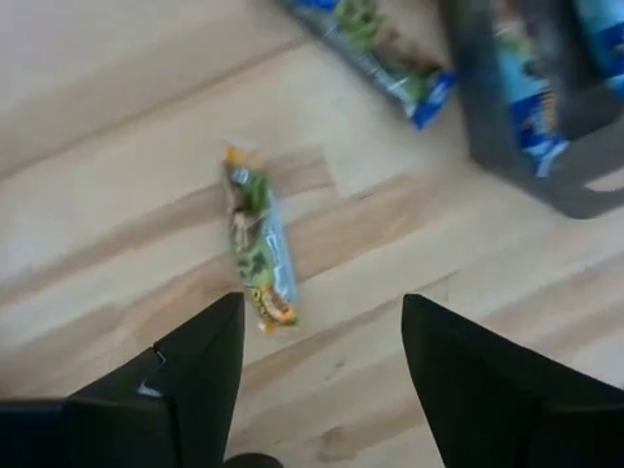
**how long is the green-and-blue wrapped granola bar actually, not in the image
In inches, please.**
It's 4.7 inches long.

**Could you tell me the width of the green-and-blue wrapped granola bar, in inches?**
About 1.4 inches.

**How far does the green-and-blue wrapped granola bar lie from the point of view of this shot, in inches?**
The green-and-blue wrapped granola bar sits about 10.3 inches away.

